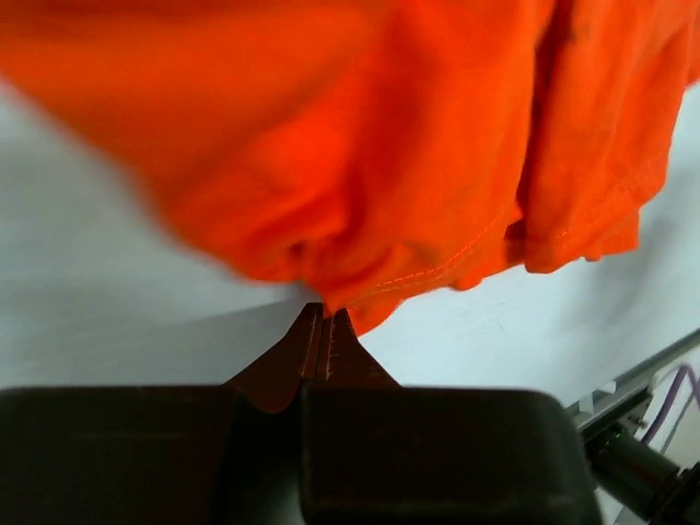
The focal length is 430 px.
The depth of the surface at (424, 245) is 5.8 in.
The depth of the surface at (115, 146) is 4.0 in.
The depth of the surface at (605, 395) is 16.5 in.
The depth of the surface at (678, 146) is 10.8 in.
